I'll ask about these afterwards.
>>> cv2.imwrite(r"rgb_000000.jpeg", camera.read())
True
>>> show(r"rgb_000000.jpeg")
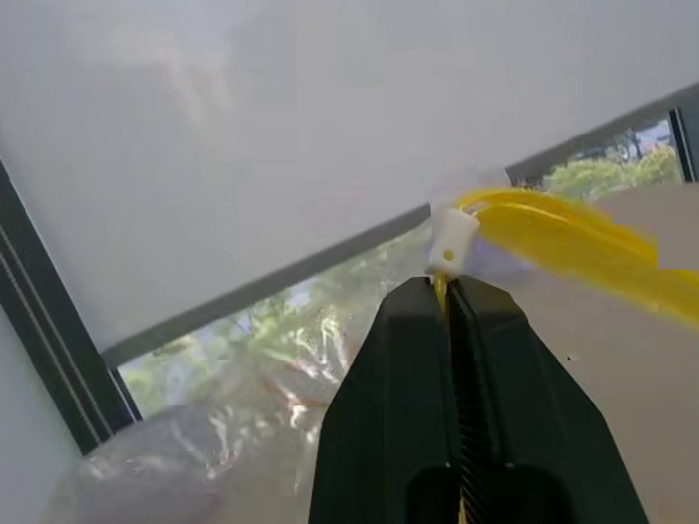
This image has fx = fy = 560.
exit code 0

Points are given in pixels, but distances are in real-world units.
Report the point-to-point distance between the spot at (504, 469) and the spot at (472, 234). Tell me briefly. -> roughly 2.0 inches
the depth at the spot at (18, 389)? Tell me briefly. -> Estimated at 23.0 inches.
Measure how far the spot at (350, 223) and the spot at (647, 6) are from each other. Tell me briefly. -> Roughly 26.2 inches in a straight line.
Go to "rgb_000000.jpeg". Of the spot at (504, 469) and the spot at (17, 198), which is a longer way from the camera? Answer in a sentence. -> I'd go with the spot at (17, 198).
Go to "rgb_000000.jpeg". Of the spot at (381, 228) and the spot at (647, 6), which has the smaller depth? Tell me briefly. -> the spot at (381, 228)
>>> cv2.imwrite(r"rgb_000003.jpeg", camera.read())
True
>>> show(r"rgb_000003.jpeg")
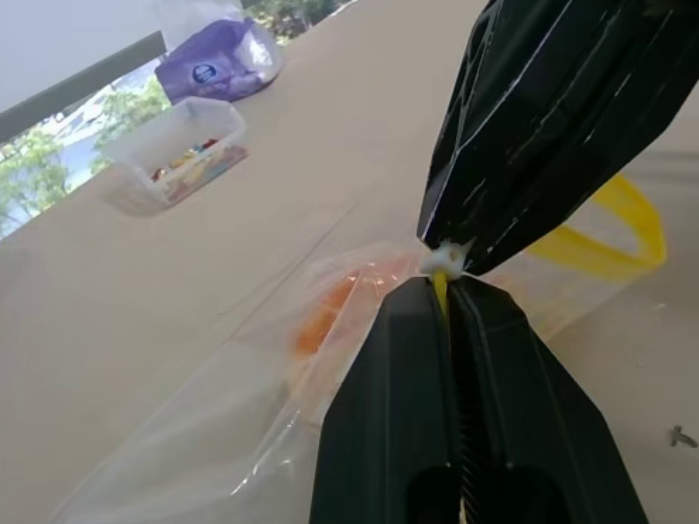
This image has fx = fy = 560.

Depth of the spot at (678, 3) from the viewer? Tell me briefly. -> Estimated at 3.0 inches.
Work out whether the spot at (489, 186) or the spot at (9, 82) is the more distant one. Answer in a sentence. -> The spot at (9, 82) is the farther one.
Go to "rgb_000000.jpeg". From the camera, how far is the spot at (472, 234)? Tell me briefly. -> Somewhere near 4.0 inches.
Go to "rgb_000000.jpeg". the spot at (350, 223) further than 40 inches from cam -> no
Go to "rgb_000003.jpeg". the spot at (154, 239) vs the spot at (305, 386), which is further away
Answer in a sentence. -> The farther one is the spot at (154, 239).
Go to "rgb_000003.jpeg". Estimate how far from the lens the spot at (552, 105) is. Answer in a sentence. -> It's roughly 3.1 inches from the lens.
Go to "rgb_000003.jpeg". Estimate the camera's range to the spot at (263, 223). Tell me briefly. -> 14.1 inches, roughly.
